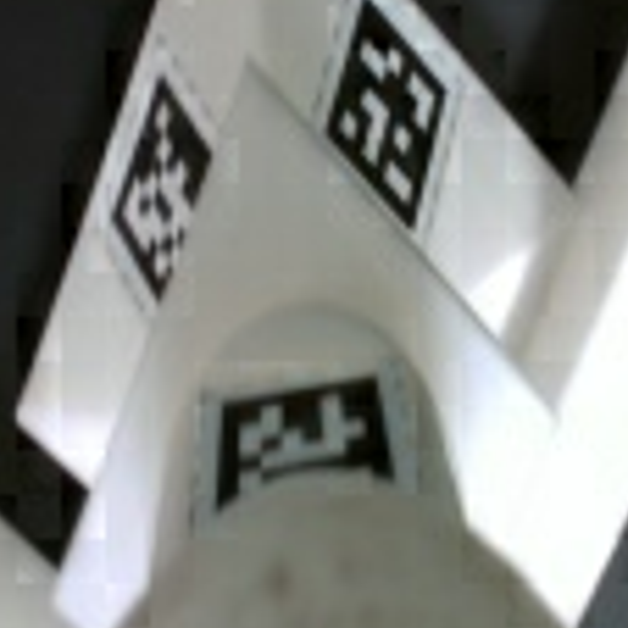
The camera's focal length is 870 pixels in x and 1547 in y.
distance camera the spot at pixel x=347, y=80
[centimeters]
16.6 cm

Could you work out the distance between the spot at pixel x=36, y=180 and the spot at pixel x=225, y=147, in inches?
3.0 in

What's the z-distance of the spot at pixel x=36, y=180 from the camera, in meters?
0.185 m

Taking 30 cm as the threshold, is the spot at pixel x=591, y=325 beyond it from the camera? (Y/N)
N

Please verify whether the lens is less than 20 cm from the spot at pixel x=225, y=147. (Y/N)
Y

